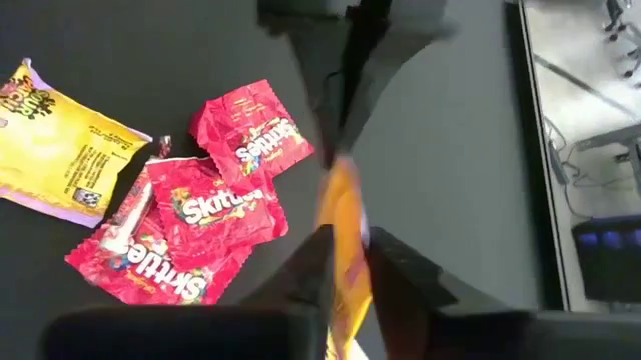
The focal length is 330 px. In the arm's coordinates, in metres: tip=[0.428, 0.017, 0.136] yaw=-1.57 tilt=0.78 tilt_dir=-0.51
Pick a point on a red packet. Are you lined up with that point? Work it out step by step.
Red packet: at (243, 129)
Where the gripper would land if lowered straight down: (253, 259)
Offset right in the picture ≈ -0.017 m
Offset up in the picture ≈ 0.091 m
Picture right, in the arm's axes = (cos(yaw), sin(yaw)) = (cos(-1.57), sin(-1.57)) = (0.001, -1.000)
Picture up, in the arm's axes = (-sin(yaw), cos(yaw)) = (1.000, 0.001)
Move = offset right × picture right + offset up × picture up = -0.017 × (0.001, -1.000) + 0.091 × (1.000, 0.001) = (0.091, 0.017) m
New position = tip + move = (0.428, 0.017) + (0.091, 0.017) = (0.519, 0.034) m
Length of the move = √(0.091² + 0.017²) = 0.093 m
Lined up (within 0.02 m)? 0.093 ≥ 0.02, so no
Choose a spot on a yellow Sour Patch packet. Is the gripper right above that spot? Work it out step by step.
Yellow Sour Patch packet: at (67, 146)
Where the gripper would land if lowered straight down: (253, 259)
Offset right in the picture ≈ -0.114 m
Offset up in the picture ≈ 0.055 m
Picture right, in the arm's axes = (cos(yaw), sin(yaw)) = (cos(-1.57), sin(-1.57)) = (0.001, -1.000)
Picture up, in the arm's axes = (-sin(yaw), cos(yaw)) = (1.000, 0.001)
Move = offset right × picture right + offset up × picture up = -0.114 × (0.001, -1.000) + 0.055 × (1.000, 0.001) = (0.055, 0.114) m
New position = tip + move = (0.428, 0.017) + (0.055, 0.114) = (0.483, 0.131) m
Length of the move = √(0.055² + 0.114²) = 0.127 m
Lined up (within 0.02 m)? 0.127 ≥ 0.02, so no
